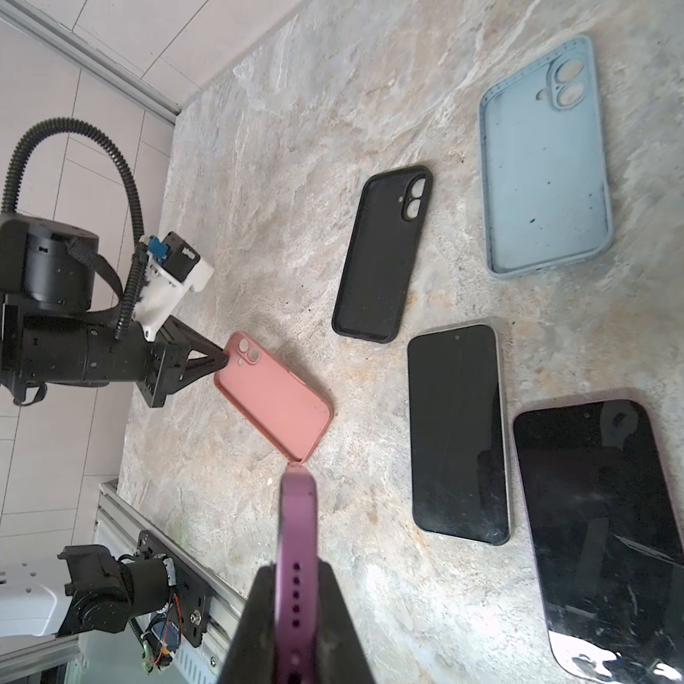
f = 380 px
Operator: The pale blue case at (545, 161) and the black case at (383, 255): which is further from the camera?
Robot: I think the black case.
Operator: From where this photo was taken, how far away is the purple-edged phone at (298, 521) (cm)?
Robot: Maybe 7.7 centimeters.
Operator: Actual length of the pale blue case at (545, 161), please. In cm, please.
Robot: 15.0 centimeters.
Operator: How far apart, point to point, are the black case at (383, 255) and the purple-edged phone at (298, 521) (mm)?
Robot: About 326 millimeters, straight-line.
